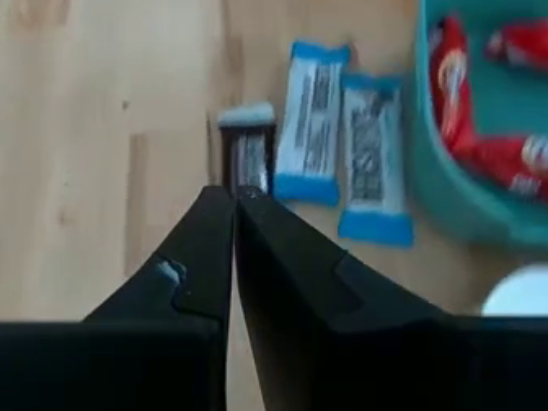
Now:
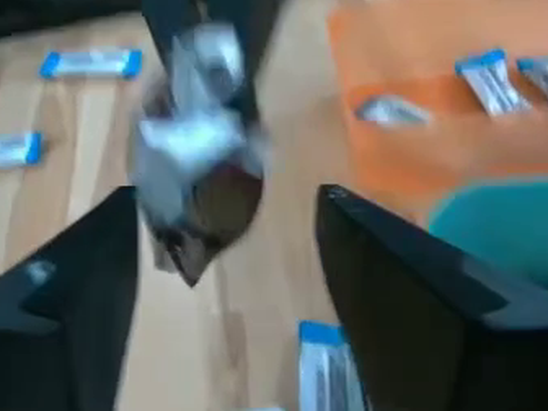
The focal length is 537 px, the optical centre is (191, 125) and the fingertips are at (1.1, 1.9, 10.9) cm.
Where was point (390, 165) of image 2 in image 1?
out of view
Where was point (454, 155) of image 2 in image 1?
out of view
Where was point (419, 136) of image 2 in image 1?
out of view
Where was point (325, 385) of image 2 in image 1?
[310, 88]
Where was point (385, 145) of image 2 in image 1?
out of view
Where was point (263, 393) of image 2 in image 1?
[255, 94]
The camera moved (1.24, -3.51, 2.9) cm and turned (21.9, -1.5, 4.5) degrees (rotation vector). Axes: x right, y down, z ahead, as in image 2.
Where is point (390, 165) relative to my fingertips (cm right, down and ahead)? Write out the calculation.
Same point in image 1: out of view, so can't triangulate
Estimated depth ≈ 30.9 cm
Right of the camera = (x - centre x) · depth / focal length = (390 - 191) · 30.9 / 537 = 11.5 cm
Down from the camera = (y - centre y) · depth / focal length = (165 - 125) · 30.9 / 537 = 2.3 cm
From the fingertips = (right, down, depth) - fingertips = (11.5, 2.3, 30.9) - (1.1, 1.9, 10.9) = (10.4, 0.4, 20.0) cm
Between the fingers? no
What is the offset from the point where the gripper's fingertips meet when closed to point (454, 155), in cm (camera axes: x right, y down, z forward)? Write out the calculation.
Same point in image 1: out of view, so can't triangulate
Estimated depth ≈ 29.8 cm
Right of the camera = (x - centre x) · depth / focal length = (454 - 191) · 29.8 / 537 = 14.6 cm
Down from the camera = (y - centre y) · depth / focal length = (155 - 125) · 29.8 / 537 = 1.7 cm
From the fingertips = (right, down, depth) - fingertips = (14.6, 1.7, 29.8) - (1.1, 1.9, 10.9) = (13.5, -0.2, 18.9) cm
Between the fingers? no
